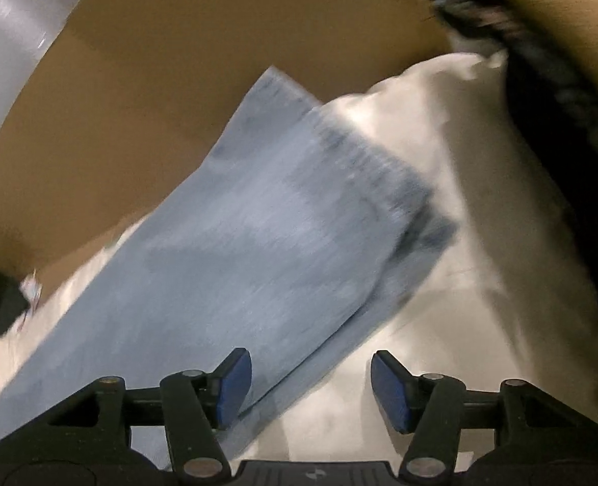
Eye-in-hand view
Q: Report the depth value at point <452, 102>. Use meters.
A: 0.200
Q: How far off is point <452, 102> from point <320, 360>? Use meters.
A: 0.162
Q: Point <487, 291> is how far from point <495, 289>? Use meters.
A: 0.003
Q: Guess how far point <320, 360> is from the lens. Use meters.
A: 0.172
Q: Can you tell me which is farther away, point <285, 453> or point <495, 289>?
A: point <285, 453>
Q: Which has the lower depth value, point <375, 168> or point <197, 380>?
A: point <197, 380>
